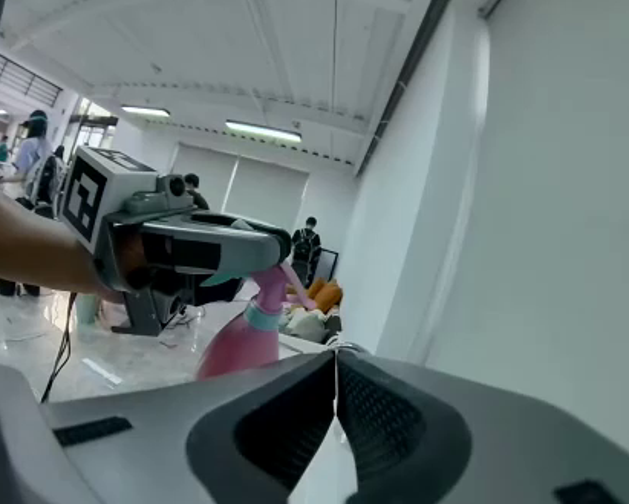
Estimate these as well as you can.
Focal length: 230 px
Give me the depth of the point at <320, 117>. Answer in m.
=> 2.63 m
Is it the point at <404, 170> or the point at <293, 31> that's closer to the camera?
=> The point at <404, 170>
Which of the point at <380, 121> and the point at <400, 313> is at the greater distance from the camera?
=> The point at <380, 121>
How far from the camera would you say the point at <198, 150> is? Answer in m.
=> 4.43 m
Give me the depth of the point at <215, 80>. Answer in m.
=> 2.44 m
